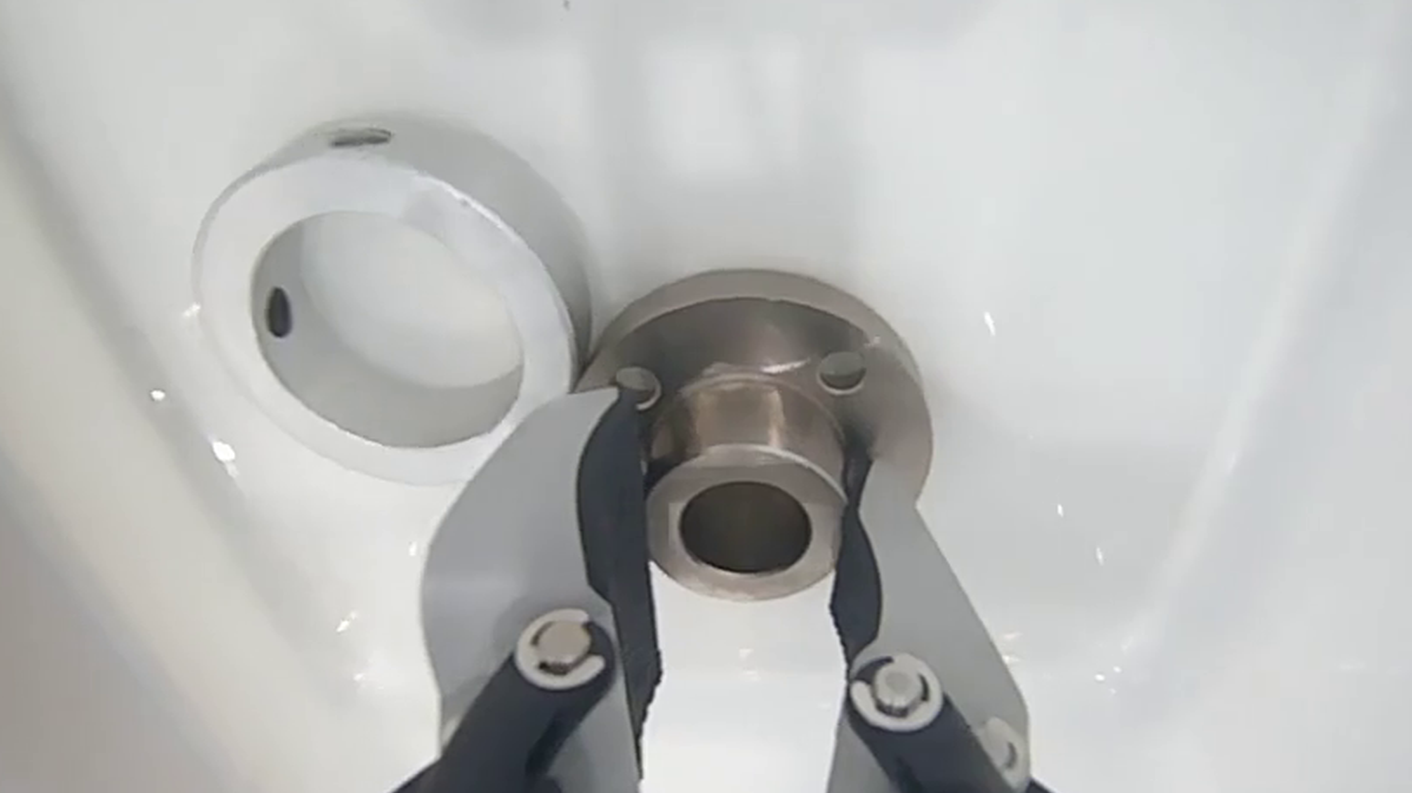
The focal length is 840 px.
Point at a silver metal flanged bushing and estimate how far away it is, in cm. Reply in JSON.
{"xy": [756, 377], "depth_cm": 12.0}
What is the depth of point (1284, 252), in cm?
11.0
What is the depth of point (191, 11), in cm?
10.0
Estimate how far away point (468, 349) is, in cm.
12.4
